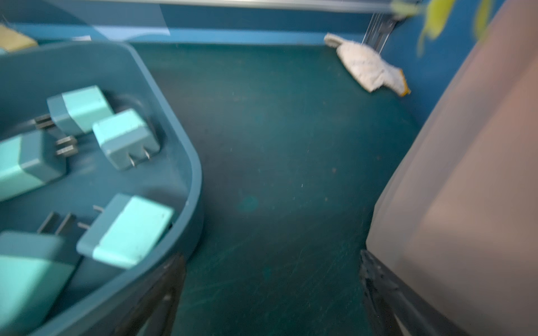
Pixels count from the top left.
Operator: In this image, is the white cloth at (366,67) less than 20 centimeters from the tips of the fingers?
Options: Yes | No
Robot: No
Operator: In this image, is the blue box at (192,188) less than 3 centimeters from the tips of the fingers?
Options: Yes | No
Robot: No
